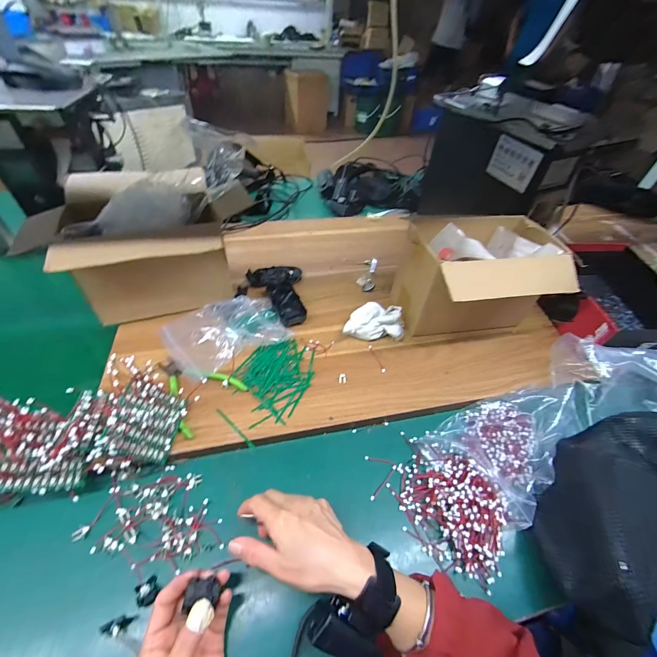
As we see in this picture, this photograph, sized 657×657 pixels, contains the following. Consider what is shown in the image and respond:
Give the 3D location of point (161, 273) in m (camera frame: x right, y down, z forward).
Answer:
(-0.281, -0.092, 0.527)

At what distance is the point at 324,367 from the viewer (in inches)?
20.76

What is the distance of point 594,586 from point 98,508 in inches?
22.17

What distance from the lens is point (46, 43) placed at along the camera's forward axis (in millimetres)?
1705

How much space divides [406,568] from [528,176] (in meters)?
0.660

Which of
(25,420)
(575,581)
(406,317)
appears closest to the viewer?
(575,581)

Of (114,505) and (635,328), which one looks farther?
(635,328)

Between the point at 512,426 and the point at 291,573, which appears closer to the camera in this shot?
the point at 291,573

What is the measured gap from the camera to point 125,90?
5.839 feet

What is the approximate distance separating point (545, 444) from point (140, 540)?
1.773ft

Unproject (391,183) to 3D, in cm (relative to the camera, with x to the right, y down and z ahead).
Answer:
(19.6, -44.8, 96.9)

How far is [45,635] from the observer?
1.044 ft

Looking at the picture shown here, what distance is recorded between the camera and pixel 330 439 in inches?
18.56

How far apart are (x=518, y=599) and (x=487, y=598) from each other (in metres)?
0.038

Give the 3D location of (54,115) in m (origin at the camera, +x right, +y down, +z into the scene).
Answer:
(-0.539, -0.419, 0.617)

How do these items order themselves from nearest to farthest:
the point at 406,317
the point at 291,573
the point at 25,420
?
the point at 291,573 → the point at 25,420 → the point at 406,317

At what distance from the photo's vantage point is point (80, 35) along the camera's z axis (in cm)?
164.4

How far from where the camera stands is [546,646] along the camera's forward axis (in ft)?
1.136

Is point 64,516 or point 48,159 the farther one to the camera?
point 48,159

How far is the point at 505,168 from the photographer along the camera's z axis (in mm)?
608

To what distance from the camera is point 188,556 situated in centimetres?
36.5

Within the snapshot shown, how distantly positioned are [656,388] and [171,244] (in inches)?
34.85

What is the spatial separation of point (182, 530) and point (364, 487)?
0.763 ft
